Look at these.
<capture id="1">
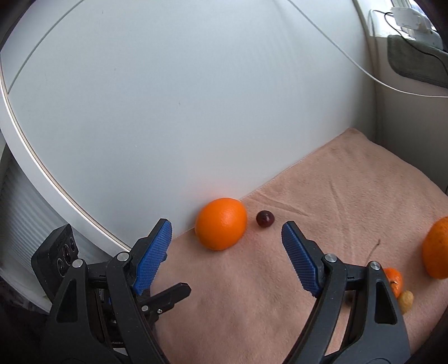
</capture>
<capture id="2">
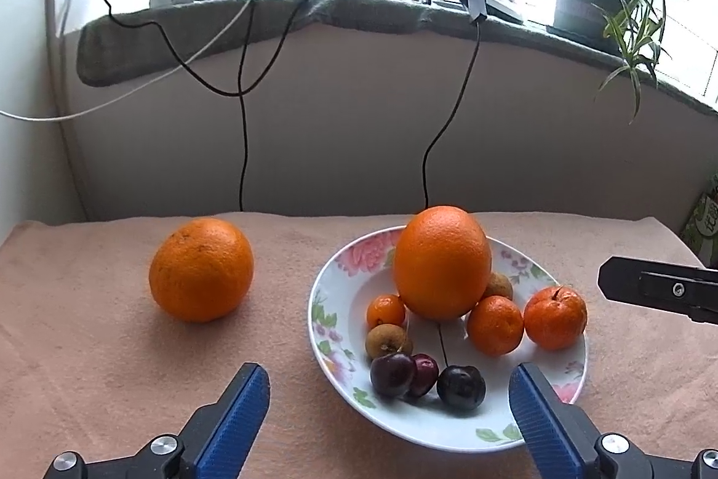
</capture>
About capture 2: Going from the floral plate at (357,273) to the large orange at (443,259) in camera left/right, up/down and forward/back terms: 5.3 centimeters right, 0.8 centimeters up and 3.6 centimeters back.
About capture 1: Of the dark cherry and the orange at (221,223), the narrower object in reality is the dark cherry.
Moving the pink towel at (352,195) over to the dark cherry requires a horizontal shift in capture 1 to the left.
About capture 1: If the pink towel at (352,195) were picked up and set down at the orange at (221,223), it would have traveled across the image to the left.
